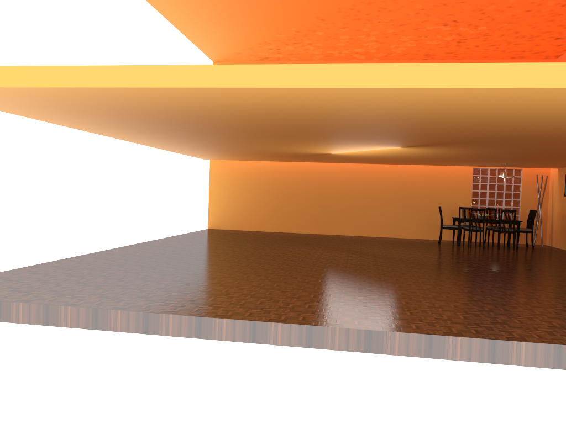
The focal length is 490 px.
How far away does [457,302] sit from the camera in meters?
4.53

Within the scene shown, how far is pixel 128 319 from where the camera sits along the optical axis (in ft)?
12.4

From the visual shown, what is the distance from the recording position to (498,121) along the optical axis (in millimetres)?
4667

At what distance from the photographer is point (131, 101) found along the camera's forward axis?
4.33 metres

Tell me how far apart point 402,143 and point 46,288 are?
483 cm

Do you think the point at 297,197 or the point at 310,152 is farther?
the point at 297,197

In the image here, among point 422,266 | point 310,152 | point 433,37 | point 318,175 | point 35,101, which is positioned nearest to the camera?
point 35,101

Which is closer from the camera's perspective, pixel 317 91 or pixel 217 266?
pixel 317 91

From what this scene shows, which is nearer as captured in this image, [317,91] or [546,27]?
[317,91]

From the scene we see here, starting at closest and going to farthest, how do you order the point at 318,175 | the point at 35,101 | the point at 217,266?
the point at 35,101 < the point at 217,266 < the point at 318,175

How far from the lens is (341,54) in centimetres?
1126

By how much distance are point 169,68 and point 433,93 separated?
1.95 meters

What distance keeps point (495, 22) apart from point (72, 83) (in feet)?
25.9

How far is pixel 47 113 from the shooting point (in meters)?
5.21

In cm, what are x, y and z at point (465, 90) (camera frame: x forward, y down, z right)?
(341, -85, 127)

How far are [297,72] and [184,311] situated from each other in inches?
79.2

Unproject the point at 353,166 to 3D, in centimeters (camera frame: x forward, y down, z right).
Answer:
(1177, -110, 169)

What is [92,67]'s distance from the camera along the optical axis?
12.4 ft

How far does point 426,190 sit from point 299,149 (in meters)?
4.44

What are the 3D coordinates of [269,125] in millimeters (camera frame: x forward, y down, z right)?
(5533, -977, -153)

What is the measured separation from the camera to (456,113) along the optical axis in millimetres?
4335

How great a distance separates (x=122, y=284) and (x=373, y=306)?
7.99 ft

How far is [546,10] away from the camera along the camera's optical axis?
823cm
